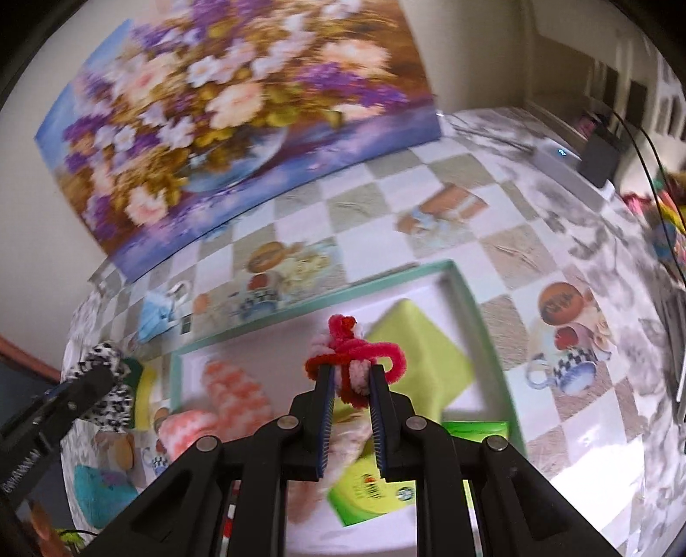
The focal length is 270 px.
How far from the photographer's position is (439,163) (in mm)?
293

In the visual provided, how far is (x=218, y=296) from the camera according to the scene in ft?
0.963

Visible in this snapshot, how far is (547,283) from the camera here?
0.620 ft

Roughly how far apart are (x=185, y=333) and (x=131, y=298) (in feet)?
0.716

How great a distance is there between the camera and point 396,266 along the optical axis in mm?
242

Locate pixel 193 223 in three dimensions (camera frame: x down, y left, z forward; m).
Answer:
(-0.087, 0.226, 0.353)

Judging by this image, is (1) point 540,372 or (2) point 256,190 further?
(2) point 256,190

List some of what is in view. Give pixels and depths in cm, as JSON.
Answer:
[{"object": "pink-and-white fluffy sock", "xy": [233, 393], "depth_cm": 19.0}, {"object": "tray", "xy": [310, 305], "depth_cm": 21.9}]

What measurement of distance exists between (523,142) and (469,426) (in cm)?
37.5

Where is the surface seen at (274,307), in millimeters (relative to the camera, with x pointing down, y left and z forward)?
(28, 69, 260)

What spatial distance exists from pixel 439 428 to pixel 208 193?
38.1 cm

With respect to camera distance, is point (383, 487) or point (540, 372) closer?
point (383, 487)

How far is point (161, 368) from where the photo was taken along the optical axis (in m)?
0.272

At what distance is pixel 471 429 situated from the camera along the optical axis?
136 millimetres

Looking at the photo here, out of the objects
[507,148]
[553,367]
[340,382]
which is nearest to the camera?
[340,382]

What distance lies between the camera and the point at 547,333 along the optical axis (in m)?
0.170

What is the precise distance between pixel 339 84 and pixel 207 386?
14.07 inches

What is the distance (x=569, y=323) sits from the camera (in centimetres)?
16.5
